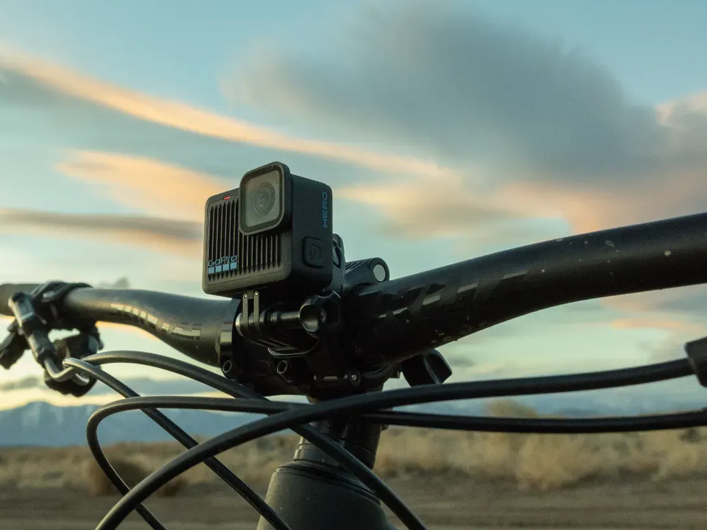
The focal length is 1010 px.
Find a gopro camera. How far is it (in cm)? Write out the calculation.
Pixel: (269, 235)
Edges: (201, 281), (330, 198)
Span in pixels = √((330 − 201)² + (281 − 198)²) = 153 px
True span ≈ 7.0 cm
Distance = focal length × true span ÷ span in pixels = 1010 × 7.0 ÷ 153 = 46.2 cm
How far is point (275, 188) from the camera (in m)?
0.454
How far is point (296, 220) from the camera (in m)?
0.449
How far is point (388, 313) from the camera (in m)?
0.447
